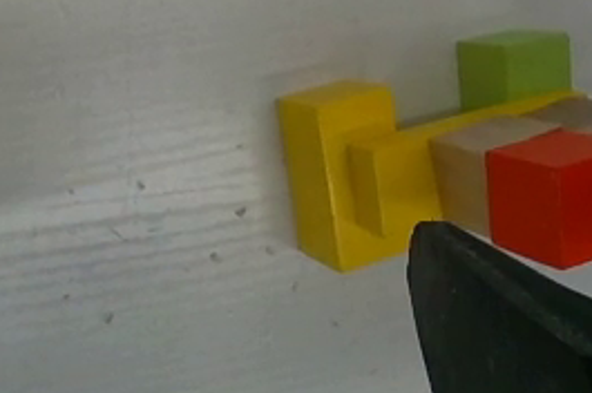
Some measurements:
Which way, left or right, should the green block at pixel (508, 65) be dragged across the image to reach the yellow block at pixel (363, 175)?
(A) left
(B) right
(A)
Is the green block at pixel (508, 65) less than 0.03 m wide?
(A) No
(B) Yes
(B)
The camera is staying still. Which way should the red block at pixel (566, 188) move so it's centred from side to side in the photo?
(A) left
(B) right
(A)
